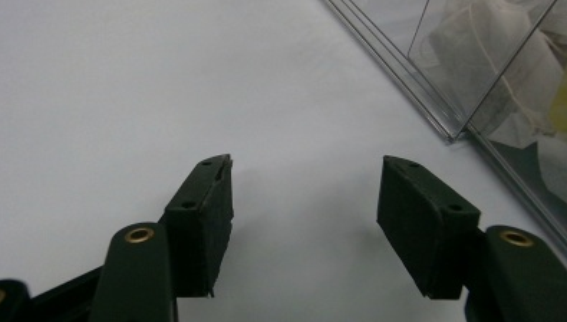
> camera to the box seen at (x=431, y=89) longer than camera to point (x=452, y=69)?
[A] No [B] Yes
[B] Yes
